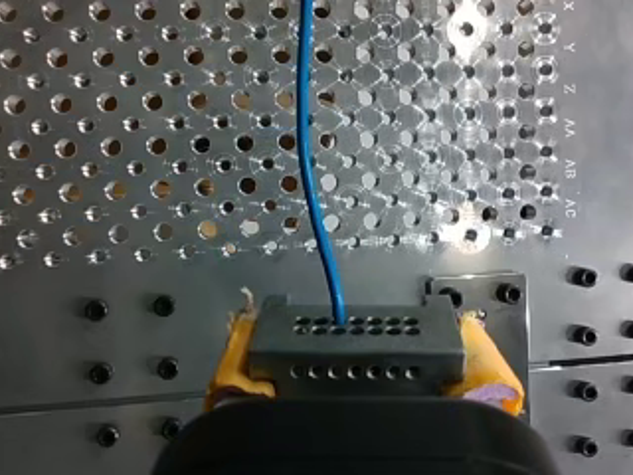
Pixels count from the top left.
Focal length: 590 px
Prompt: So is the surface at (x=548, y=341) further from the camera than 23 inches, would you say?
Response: Nope.

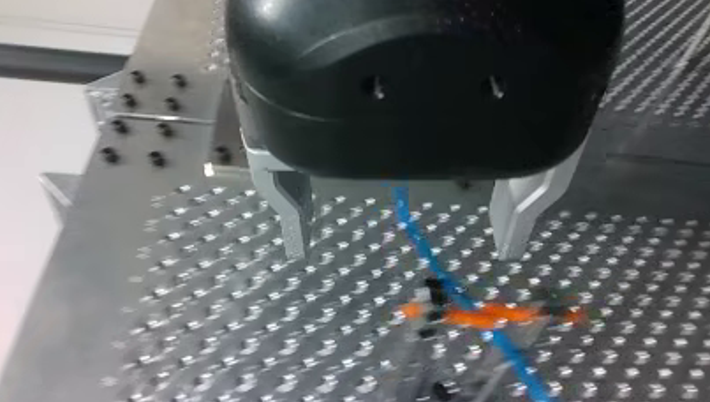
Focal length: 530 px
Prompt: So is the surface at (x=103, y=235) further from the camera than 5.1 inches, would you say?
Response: Yep.

